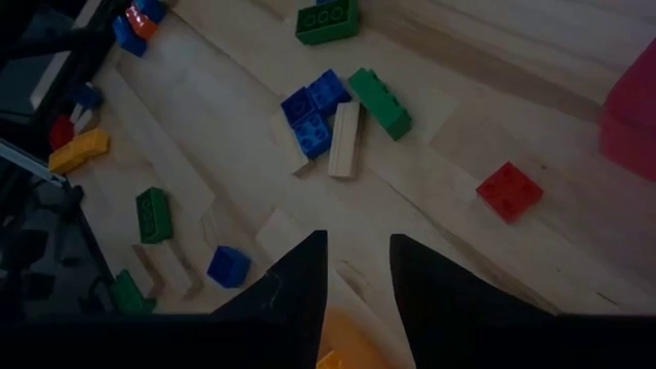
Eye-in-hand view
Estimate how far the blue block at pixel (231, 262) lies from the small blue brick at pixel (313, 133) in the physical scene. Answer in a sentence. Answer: The blue block at pixel (231, 262) lies at a distance from the small blue brick at pixel (313, 133) of about 15.3 cm.
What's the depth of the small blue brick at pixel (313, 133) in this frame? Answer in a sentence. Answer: Seen from the camera, the small blue brick at pixel (313, 133) lies at a depth of 32.3 cm.
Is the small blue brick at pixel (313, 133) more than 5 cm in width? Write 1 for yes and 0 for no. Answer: 0
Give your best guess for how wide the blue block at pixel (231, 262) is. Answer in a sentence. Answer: To grasp the blue block at pixel (231, 262), the gripper must open about 3.7 cm.
